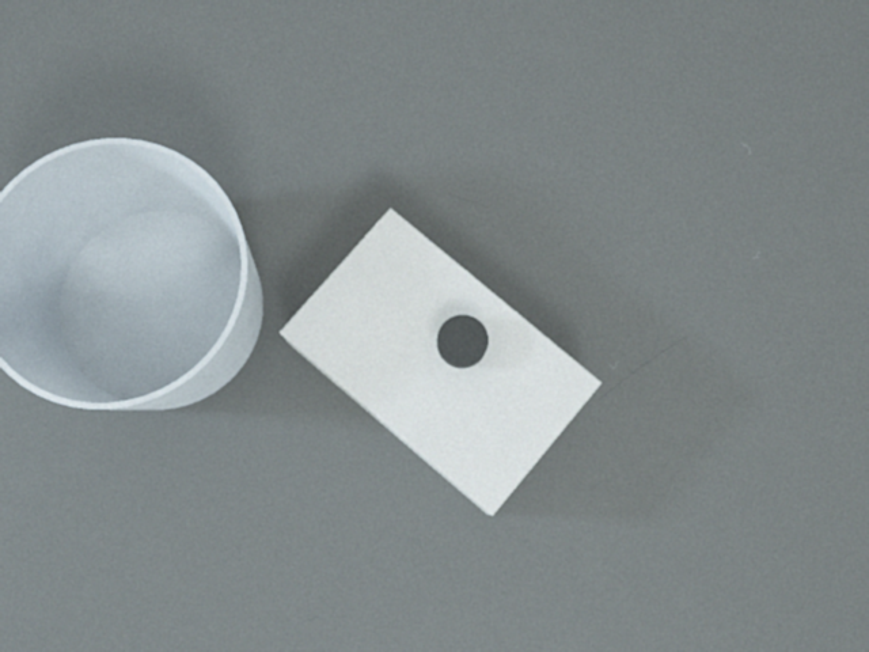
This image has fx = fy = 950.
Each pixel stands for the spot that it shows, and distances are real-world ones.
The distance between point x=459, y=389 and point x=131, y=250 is 12 cm.
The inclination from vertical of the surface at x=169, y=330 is 90°.
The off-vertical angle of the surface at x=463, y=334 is 90°.
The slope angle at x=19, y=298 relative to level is 85°.
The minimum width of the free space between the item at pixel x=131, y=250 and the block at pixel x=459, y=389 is 1 cm.
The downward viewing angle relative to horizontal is 80°.
